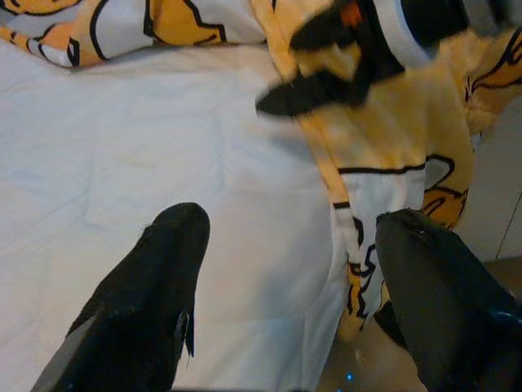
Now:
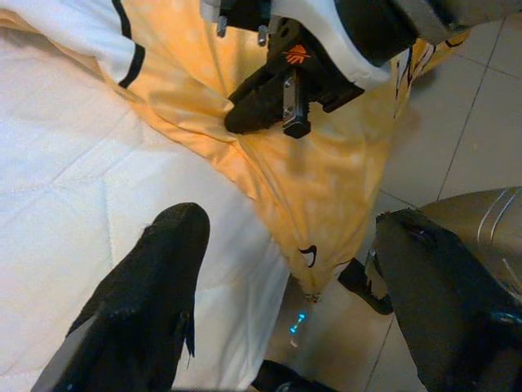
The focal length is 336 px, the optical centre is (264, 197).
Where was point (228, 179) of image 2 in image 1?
[293, 223]
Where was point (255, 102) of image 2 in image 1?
moved
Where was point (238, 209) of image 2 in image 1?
[300, 250]
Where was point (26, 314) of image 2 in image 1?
hidden
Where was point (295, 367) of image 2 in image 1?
out of view
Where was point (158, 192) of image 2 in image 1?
[234, 230]
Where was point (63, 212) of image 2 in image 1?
hidden
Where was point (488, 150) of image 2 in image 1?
out of view
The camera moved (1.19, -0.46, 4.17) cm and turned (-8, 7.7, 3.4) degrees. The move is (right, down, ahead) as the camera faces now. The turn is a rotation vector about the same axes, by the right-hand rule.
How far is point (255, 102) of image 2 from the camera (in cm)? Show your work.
In image 1: it moved, so can't triangulate
Depth by eye ≈ 21.1 cm
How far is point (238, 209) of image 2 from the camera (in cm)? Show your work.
In image 1: (300, 250)
Lens distortion: small
Corrected for the turn = (300, 250) rotated by (8, -7.7, -3.4) degrees = (256, 202)
Disparity in x = 256 - 238 = 18 px
Pixels from centre = 256 - 264 = -8 px
Depth = (focal length · move right - pixels from centre · move ahead) / disparity = (336 · 1.19 - (-8) · 4.17) / 18 = (399.84 - (-33.36)) / 18 = 433.2 / 18 = 24.1 cm
